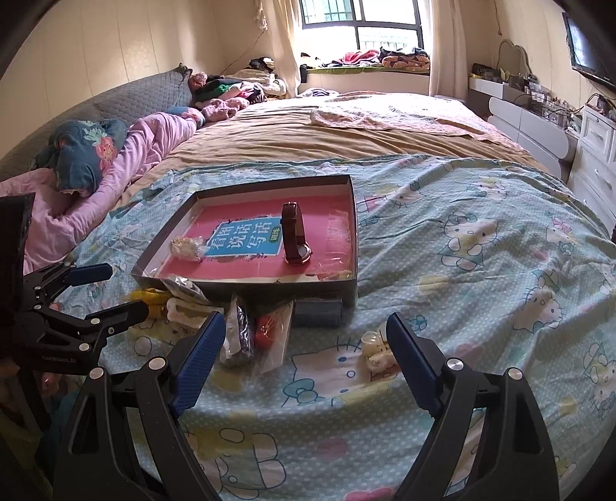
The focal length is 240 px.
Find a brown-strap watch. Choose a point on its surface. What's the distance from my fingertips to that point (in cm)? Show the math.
Where the fingertips would meet: pixel (307, 318), depth ≈ 12.9 cm
Brown-strap watch: pixel (295, 235), depth ≈ 25.6 cm
Ahead = object depth - fingertip depth = 25.6 - 12.9 = 12.7 cm
Right of the fingertips ≈ -1.3 cm
Down from the fingertips ≈ -5.6 cm
Straight-line distance = √(ahead² + right² + down²) = √(12.7² + (-1.3)² + (-5.6)²) = 13.9 cm
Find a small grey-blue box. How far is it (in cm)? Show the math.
Position in the image: (318, 310)
Opposite edges: (293, 313), (342, 313)
Span in pixels = 342 - 293 = 49 px
Physical span ≈ 4.5 cm
Distance from the camera = focal length × physical span / span in pixels = 240 × 4.5 / 49 = 22.0 cm
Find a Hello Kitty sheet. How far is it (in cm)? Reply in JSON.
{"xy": [462, 270], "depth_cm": 23.7}
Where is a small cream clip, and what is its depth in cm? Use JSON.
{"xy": [377, 349], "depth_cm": 18.1}
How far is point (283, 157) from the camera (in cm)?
58.7
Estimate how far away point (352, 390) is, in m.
0.168
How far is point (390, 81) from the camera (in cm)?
205.0
